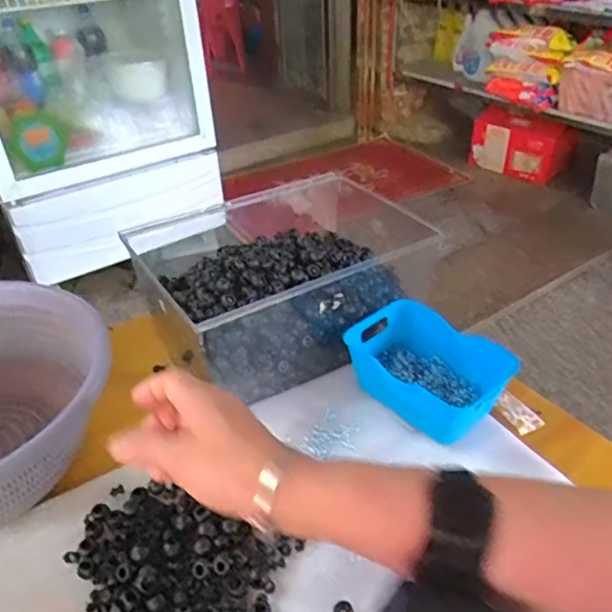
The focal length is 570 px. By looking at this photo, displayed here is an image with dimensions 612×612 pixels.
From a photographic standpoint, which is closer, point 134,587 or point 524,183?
point 134,587

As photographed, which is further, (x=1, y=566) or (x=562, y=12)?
(x=562, y=12)

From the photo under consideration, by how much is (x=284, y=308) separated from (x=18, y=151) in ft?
3.644

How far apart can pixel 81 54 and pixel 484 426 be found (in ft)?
4.877

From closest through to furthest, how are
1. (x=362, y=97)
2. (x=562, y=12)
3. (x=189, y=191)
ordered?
(x=189, y=191) → (x=562, y=12) → (x=362, y=97)

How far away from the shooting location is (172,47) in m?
1.564

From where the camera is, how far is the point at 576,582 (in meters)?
0.284

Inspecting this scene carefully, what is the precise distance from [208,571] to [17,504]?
0.559 feet

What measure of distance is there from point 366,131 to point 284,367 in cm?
246.3

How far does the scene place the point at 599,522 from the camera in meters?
0.288

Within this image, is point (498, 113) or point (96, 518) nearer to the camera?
point (96, 518)

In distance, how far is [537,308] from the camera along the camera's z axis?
5.145 feet

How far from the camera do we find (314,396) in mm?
600

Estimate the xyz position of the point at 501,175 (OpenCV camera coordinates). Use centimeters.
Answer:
(79.2, -52.8, 229.3)

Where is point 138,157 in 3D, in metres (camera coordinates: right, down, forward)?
(-0.474, -0.418, 1.602)

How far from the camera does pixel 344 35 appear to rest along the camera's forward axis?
2.686 m

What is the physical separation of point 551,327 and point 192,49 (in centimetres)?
121.6

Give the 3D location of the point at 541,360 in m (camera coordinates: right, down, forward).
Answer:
(0.578, 0.135, 1.393)

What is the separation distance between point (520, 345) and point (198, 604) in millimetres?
1207

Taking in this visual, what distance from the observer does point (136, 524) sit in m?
0.463

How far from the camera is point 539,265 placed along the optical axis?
174.5 centimetres

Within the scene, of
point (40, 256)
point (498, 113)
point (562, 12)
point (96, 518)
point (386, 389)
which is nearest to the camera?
point (96, 518)

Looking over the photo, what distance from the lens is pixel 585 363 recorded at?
1.378 metres
